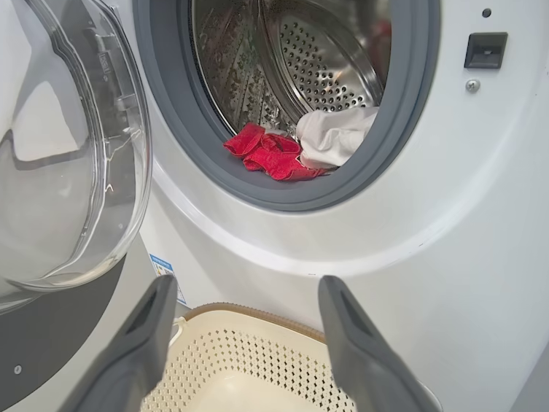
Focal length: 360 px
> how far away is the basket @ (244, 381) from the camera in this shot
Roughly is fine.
Looks like 0.52 m.
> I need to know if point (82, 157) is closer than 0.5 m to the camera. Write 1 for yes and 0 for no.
1
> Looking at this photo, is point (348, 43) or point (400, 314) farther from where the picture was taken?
The farther one is point (348, 43).
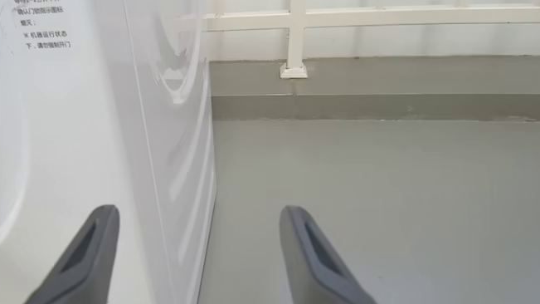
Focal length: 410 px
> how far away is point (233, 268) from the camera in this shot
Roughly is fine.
Looks like 0.62 m.
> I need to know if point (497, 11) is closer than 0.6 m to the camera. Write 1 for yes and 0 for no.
0
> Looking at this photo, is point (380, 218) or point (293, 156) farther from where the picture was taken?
The farther one is point (293, 156).
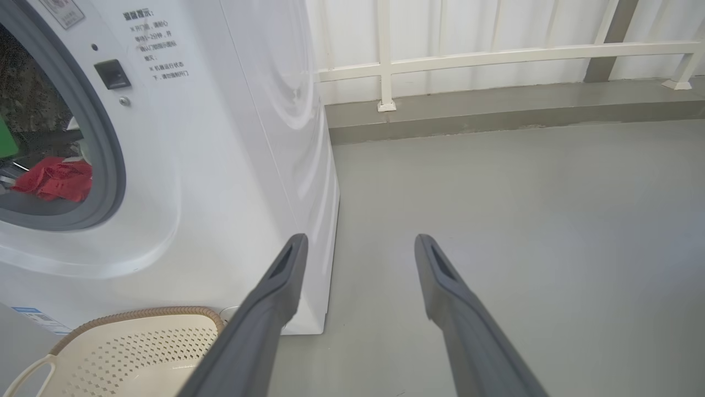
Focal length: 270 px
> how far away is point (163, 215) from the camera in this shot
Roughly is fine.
Looks like 0.30 m.
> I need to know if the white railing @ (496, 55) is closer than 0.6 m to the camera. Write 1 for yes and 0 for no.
0
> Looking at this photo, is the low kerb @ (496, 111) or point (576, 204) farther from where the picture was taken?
The farther one is the low kerb @ (496, 111).
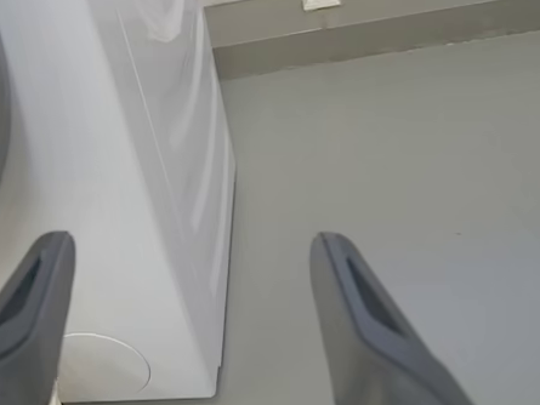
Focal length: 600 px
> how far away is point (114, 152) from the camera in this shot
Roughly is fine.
Looks like 0.38 m.
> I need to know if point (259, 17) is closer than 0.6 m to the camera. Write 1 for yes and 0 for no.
0
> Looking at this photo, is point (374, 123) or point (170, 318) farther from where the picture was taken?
The farther one is point (374, 123).
